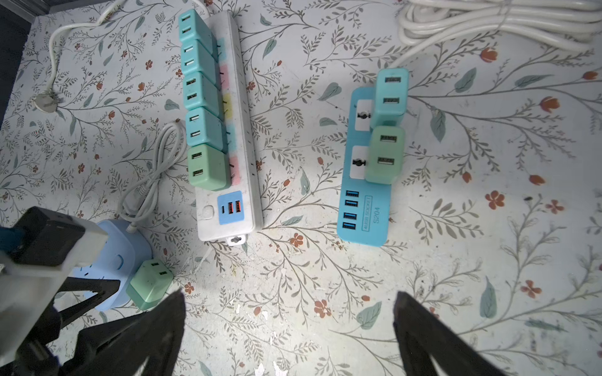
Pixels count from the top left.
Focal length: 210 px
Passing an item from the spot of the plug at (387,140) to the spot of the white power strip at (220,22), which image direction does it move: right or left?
Left
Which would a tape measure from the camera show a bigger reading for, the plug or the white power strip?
The white power strip
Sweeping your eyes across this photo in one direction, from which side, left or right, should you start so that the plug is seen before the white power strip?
Right
